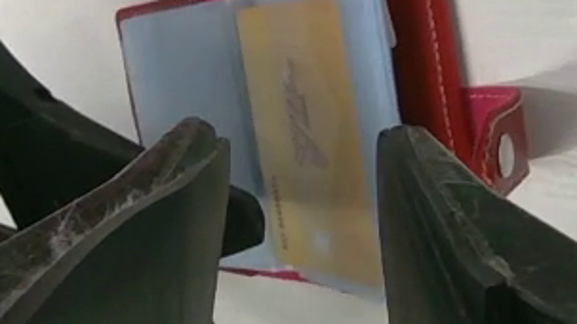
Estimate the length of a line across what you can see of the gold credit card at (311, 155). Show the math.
Real size ≈ 8.7 cm
Opposite edges: (285, 2), (333, 278)
Size in pixels = √((333 - 285)² + (278 - 2)²) = 280 px
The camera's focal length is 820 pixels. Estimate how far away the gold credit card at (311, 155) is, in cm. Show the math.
Distance = focal length × real size / size in pixels = 820 × 8.7 / 280 = 25.5 cm
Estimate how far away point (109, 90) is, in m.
0.349
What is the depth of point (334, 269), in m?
0.256
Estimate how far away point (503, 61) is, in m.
0.215
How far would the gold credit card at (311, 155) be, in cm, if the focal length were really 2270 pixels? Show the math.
Distance = focal length × real size / size in pixels = 2270 × 8.7 / 280 = 70.5 cm
